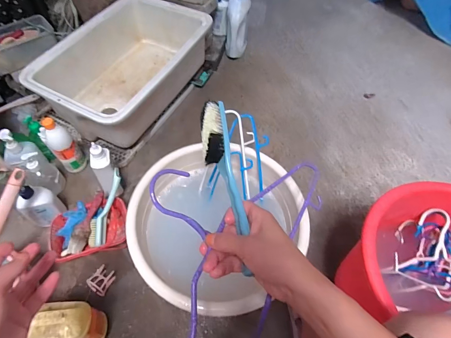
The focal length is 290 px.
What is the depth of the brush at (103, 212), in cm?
78.6
